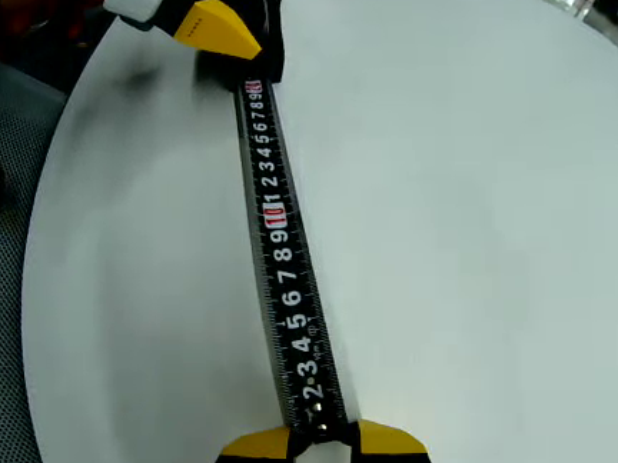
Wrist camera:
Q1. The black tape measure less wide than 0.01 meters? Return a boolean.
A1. false

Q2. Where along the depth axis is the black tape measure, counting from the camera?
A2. 0.109 meters

